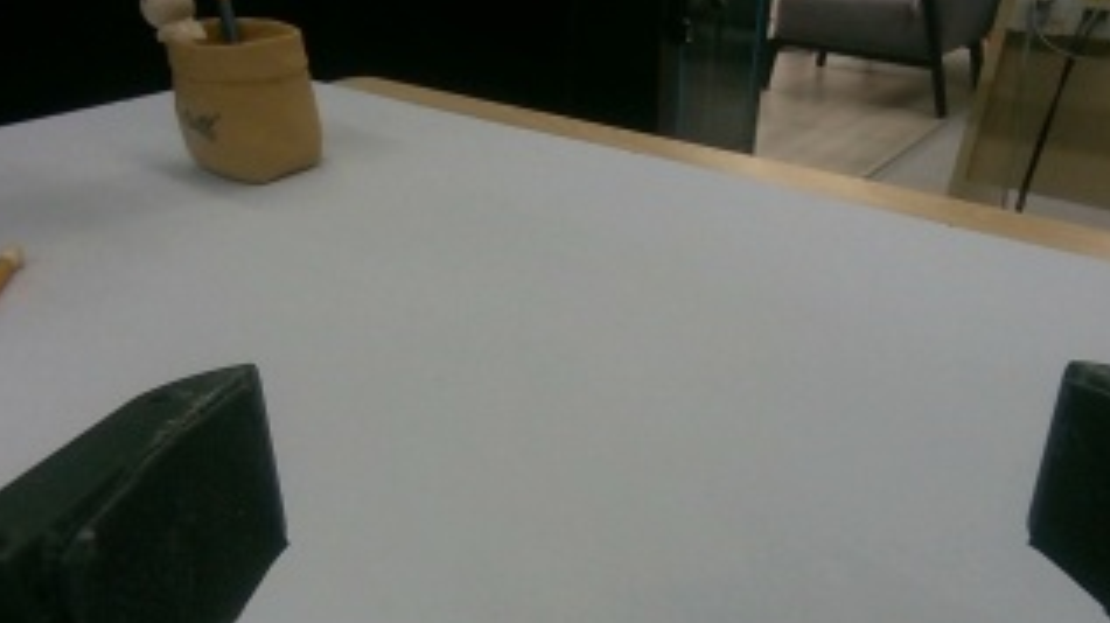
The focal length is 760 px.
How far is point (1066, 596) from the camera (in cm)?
19.9
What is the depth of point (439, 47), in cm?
142.3
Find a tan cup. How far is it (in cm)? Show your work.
Position in the image: (243, 85)
Edges: (233, 42), (260, 179)
Size in pixels = sqrt((260 - 233)**2 + (179 - 42)**2) = 140 px
True size ~ 7.3 cm
Distance = focal length * true size / size in pixels = 760 * 7.3 / 140 = 39.6 cm
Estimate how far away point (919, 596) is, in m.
0.200
